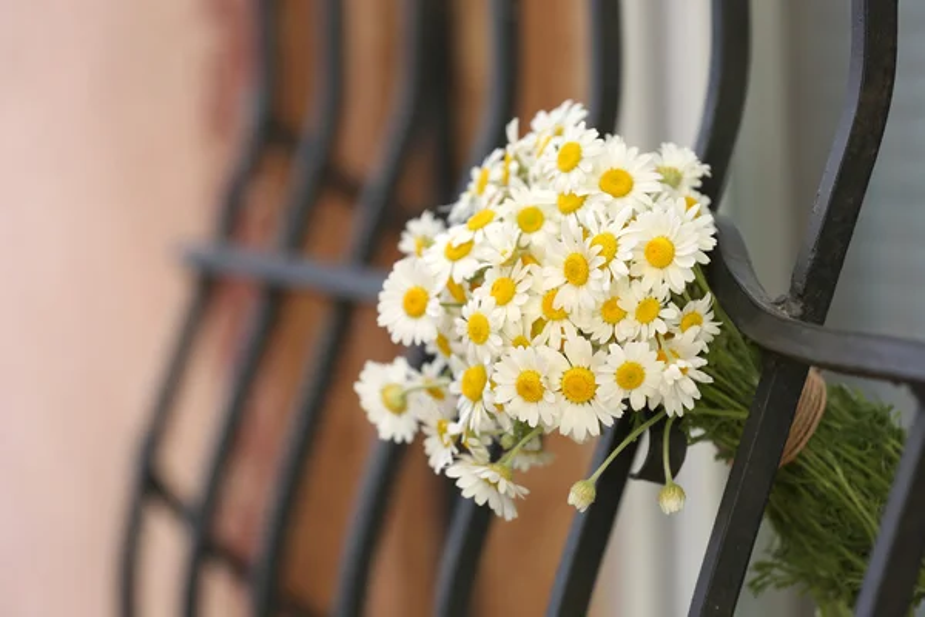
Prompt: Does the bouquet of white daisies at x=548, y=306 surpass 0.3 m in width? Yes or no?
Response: no

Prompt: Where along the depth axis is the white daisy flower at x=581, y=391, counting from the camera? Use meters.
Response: 0.578 m

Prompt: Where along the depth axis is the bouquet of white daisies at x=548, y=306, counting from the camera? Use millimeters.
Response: 585 mm

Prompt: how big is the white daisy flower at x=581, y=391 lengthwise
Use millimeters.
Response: 37 mm

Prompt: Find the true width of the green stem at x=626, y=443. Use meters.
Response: 0.002 m

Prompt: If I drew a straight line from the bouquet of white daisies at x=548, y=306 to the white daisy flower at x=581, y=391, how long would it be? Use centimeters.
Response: 3.5 cm

